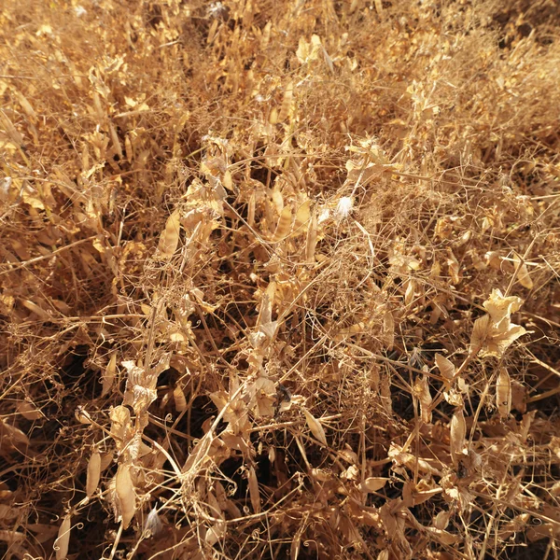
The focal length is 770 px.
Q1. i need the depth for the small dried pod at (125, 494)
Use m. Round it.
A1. 0.69

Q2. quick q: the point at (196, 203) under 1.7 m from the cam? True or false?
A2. true

